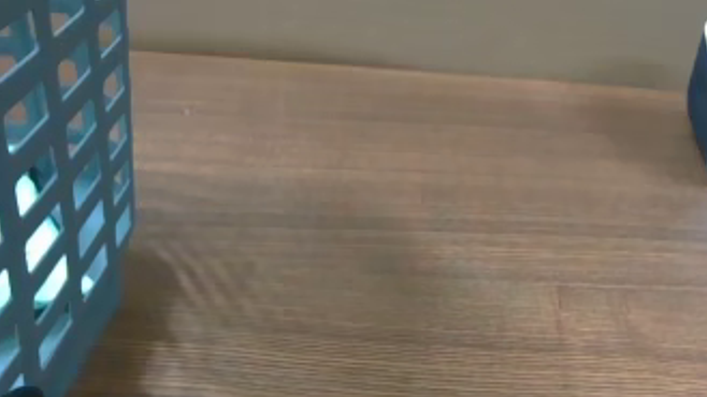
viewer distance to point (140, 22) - 636mm
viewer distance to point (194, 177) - 468mm
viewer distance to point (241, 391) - 318mm
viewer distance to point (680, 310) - 360mm
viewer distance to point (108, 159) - 316mm
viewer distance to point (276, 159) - 487mm
